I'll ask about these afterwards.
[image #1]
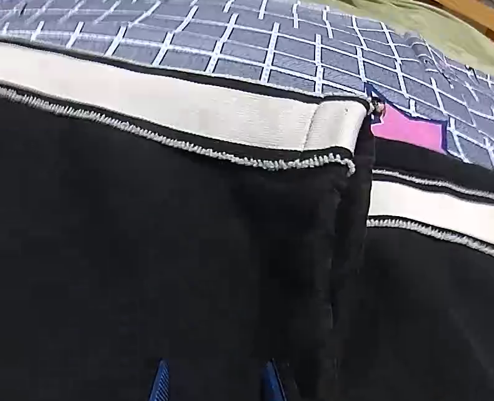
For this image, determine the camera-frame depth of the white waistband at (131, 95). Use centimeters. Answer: 19.2 cm
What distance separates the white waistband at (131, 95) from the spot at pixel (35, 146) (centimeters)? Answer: 5.6 cm
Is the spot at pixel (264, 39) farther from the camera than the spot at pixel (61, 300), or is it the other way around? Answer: The spot at pixel (264, 39)
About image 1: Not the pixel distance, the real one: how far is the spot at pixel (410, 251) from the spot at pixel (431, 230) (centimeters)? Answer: 2.6 cm
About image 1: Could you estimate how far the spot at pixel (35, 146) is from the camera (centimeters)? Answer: 16.6 cm
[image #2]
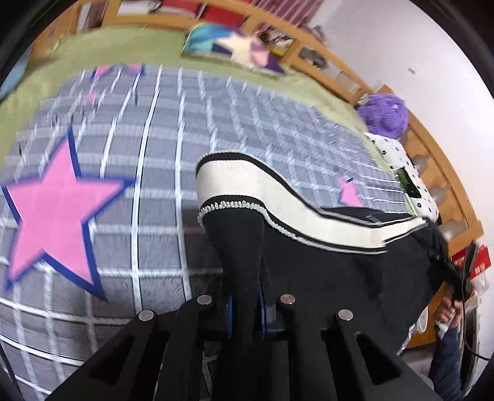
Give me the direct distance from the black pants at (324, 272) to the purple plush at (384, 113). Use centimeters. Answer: 131.0 cm
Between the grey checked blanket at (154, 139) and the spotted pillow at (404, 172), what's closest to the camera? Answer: The grey checked blanket
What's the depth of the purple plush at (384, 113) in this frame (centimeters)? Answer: 87.5 cm
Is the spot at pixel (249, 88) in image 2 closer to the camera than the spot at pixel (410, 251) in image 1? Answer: No
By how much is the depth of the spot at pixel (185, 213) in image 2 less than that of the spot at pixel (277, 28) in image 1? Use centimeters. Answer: 21.7 cm
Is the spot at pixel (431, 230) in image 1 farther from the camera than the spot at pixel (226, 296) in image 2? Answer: Yes
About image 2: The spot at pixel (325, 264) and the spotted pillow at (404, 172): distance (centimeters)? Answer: 97.5 cm
